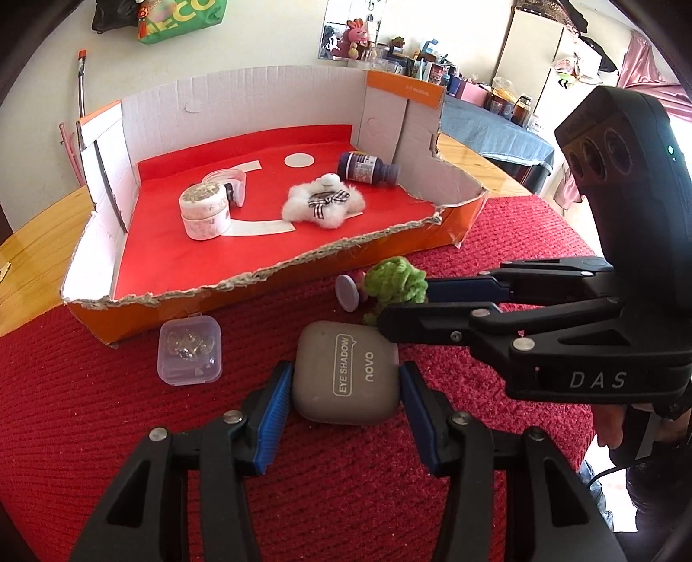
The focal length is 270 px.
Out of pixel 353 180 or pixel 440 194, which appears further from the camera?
pixel 353 180

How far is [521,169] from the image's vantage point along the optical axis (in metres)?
1.21

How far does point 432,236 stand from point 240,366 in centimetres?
14.7

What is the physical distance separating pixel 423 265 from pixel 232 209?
0.508 feet

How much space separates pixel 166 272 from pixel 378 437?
0.517ft

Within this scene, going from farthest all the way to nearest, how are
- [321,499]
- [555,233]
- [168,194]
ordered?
[555,233] → [168,194] → [321,499]

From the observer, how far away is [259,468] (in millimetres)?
63

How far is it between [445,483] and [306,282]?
0.14m

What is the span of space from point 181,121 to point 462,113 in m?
0.85

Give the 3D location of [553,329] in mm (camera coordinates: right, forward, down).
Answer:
(70, 69, 10)

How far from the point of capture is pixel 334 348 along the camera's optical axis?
0.379 ft

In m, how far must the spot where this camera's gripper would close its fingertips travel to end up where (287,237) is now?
0.10

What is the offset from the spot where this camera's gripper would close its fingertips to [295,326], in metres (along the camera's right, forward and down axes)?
(-0.027, 0.009, -0.021)

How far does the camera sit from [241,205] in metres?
0.19

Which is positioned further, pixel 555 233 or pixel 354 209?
pixel 555 233

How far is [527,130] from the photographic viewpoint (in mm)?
998

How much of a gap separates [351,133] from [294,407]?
310 millimetres

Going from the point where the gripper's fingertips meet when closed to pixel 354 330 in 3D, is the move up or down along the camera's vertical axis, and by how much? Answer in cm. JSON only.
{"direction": "up", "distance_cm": 2.0}

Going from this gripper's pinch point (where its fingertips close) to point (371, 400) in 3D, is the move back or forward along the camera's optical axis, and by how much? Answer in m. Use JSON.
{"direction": "back", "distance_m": 0.027}

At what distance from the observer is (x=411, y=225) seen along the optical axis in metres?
0.12

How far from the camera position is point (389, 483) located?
98 mm

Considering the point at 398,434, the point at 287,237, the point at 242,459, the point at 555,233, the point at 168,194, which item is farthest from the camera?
the point at 555,233

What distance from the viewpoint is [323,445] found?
10.5 centimetres

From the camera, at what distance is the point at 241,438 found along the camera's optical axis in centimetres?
6.9

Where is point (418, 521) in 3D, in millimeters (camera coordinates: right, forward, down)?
(33, 86, 102)

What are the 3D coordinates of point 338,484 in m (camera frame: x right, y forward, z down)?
(-0.003, 0.095, 0.081)
